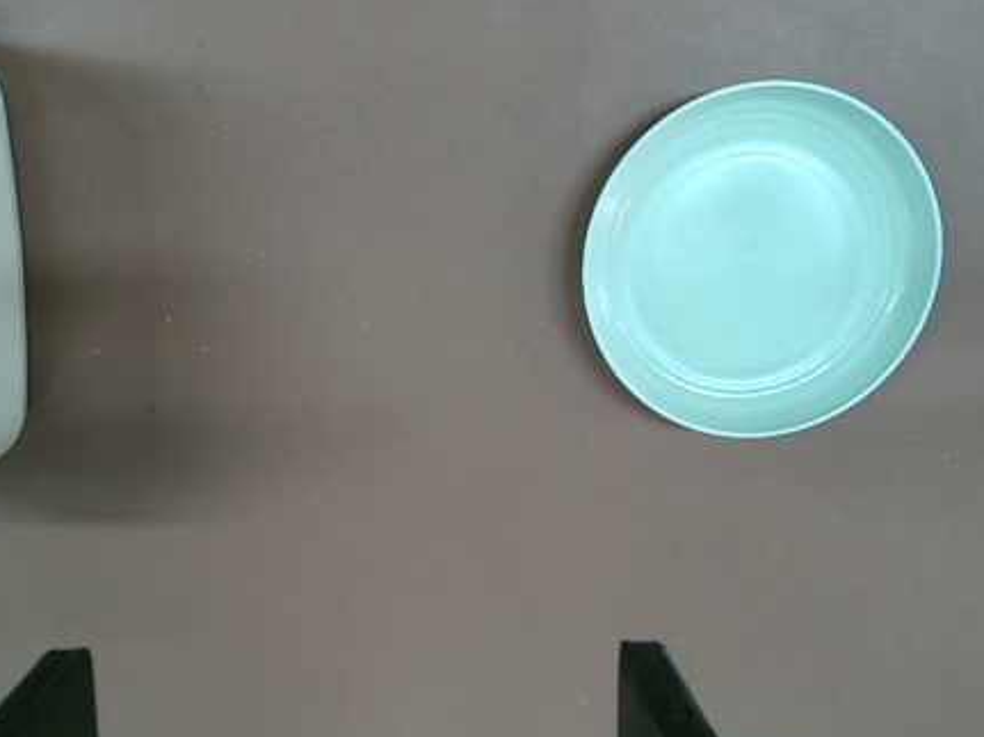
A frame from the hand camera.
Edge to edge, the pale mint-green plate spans 0.197 m.
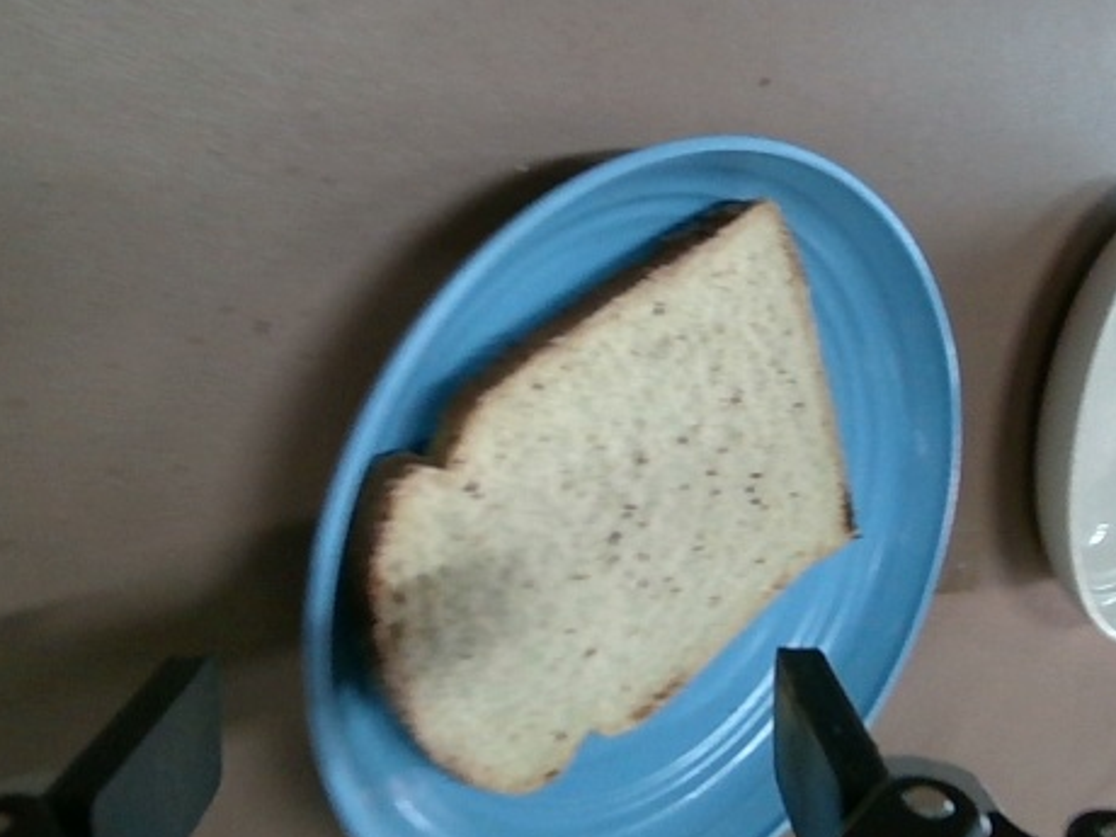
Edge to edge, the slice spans 0.133 m.
